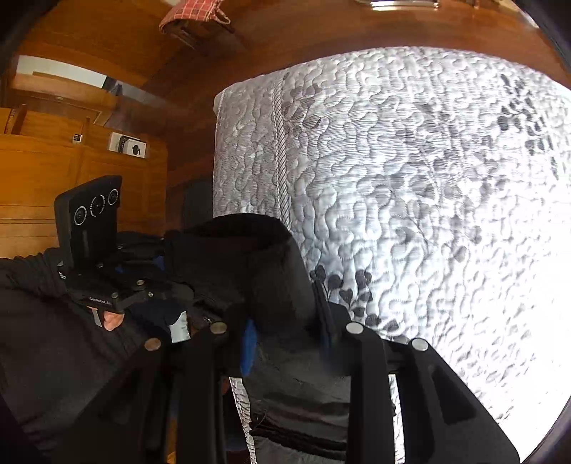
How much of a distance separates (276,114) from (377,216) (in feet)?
0.720

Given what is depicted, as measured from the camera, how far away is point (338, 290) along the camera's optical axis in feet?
0.900

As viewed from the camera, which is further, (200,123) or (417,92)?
(200,123)

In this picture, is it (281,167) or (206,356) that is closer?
(206,356)

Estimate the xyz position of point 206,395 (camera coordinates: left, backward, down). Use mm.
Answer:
(23, -47, 47)

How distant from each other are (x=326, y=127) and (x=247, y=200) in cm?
16.3

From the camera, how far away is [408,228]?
9.36 inches

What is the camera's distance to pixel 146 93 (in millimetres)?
1485

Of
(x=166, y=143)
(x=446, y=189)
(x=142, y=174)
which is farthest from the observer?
(x=166, y=143)

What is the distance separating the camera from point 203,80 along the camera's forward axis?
1129 millimetres

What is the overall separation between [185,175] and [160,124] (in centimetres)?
67.1

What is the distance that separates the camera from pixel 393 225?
245 mm

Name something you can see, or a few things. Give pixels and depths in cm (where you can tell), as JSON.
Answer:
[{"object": "mattress", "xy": [428, 199], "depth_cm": 22.7}, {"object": "pants", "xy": [249, 271]}, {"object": "checked cloth", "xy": [192, 18]}]

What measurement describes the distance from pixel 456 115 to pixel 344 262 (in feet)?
0.871

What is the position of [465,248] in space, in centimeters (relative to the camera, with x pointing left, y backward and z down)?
(-22.4, -20.7, 2.0)

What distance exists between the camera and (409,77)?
223 mm

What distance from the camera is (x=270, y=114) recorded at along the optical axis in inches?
12.45

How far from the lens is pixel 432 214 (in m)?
0.225
